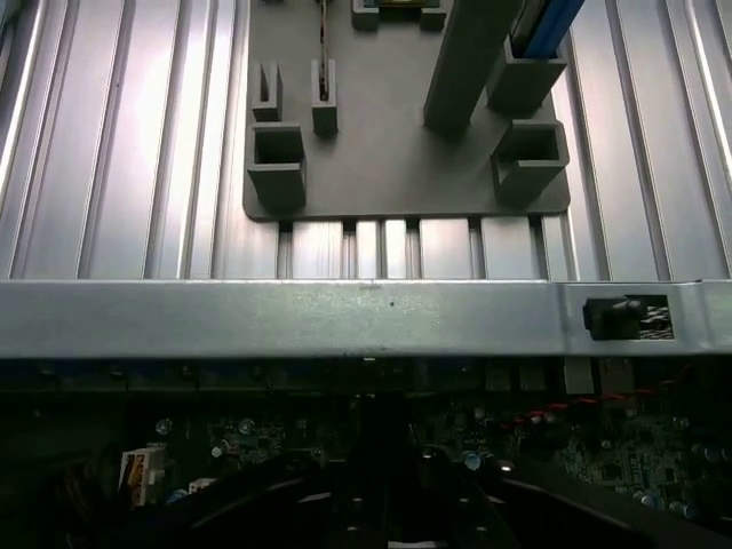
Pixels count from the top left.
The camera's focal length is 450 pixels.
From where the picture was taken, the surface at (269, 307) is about 9.4 cm away.
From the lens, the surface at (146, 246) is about 27.1 cm away.
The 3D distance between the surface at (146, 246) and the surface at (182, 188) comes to 4.3 cm.
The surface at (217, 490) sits 9.0 cm from the camera.
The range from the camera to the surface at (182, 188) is 28.4 cm.
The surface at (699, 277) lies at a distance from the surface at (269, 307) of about 29.4 cm.
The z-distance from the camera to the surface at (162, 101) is 30.1 cm.
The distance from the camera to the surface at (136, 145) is 29.1 cm.
